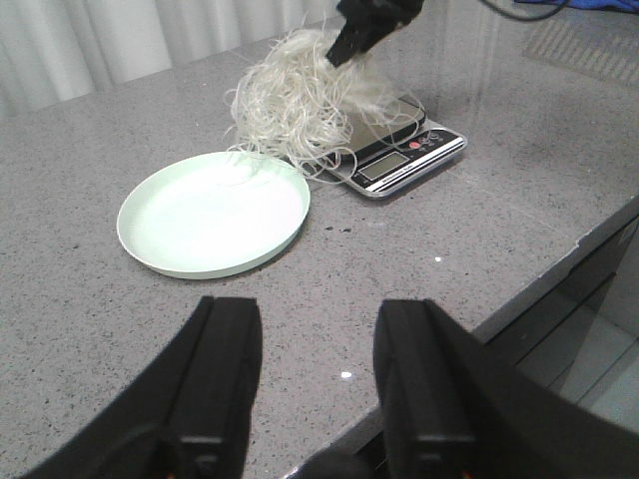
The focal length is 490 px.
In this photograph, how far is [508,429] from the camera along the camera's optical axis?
0.070 metres

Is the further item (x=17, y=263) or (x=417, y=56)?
(x=417, y=56)

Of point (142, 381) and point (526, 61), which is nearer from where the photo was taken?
point (142, 381)

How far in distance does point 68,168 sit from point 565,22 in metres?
0.809

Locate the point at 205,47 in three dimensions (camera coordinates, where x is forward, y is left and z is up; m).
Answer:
(0.836, 0.196, 0.289)

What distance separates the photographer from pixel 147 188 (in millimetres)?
505

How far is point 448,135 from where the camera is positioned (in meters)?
0.544

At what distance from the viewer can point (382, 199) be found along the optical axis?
0.487 metres

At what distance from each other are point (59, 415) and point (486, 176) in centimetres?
43.5

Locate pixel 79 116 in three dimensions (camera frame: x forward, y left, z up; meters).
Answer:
(0.683, 0.334, 0.140)

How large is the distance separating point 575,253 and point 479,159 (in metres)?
0.152

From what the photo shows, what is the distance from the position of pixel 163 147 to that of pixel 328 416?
406mm

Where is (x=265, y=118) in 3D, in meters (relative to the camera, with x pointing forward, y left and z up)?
(0.511, 0.058, 0.103)

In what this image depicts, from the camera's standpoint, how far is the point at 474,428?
8.0 cm

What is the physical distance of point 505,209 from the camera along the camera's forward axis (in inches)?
18.68

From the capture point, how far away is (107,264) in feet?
1.467

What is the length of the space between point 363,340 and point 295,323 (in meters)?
0.055

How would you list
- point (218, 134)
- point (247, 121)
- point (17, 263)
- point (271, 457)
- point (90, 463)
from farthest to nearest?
point (218, 134), point (247, 121), point (17, 263), point (271, 457), point (90, 463)

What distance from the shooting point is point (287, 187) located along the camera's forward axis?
506 millimetres

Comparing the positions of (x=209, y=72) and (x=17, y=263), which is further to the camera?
(x=209, y=72)

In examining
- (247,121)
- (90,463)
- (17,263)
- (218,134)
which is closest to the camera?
(90,463)

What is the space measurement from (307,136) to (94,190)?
24.3 cm

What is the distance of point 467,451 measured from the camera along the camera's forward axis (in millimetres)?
80
